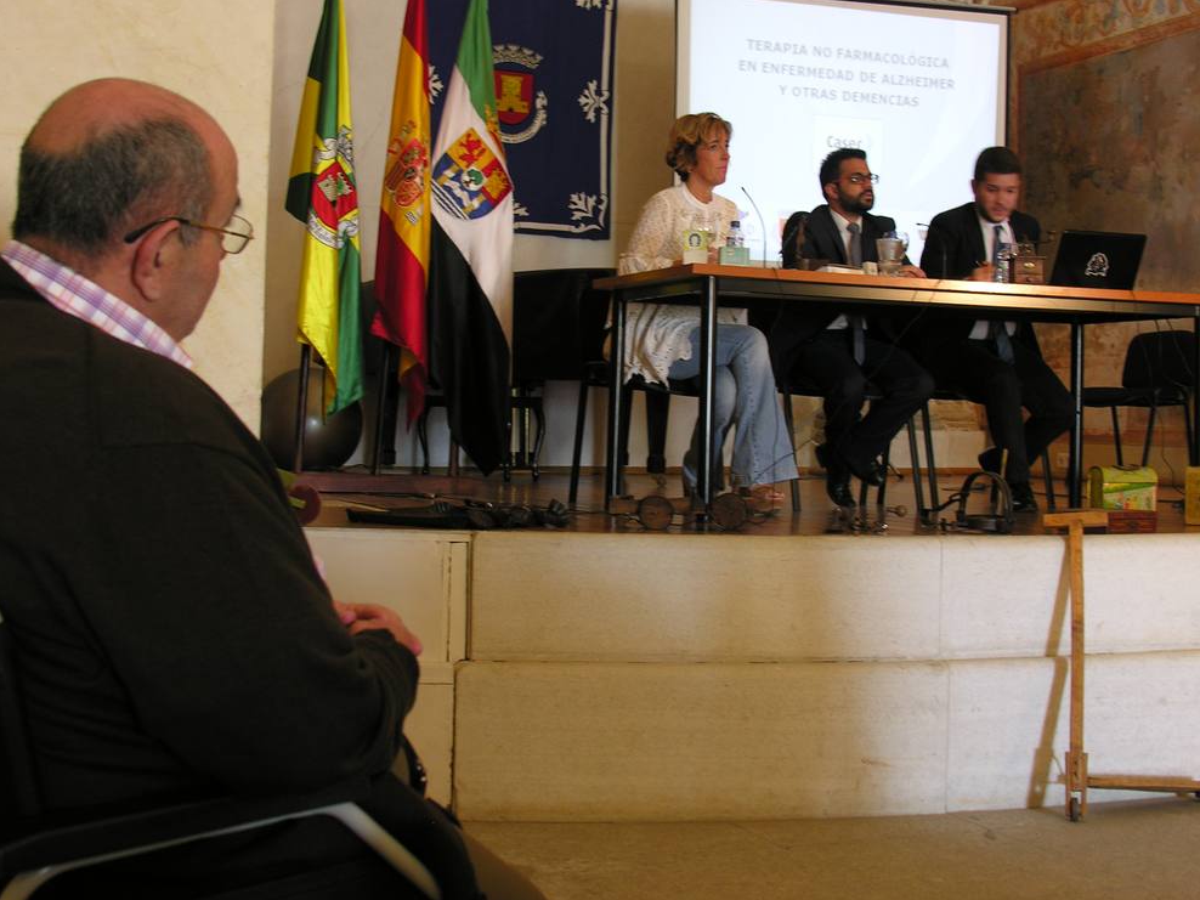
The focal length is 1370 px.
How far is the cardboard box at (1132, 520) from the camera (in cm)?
382.4
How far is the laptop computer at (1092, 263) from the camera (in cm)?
471.5
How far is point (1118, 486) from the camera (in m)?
3.920
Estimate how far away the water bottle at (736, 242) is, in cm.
424.2
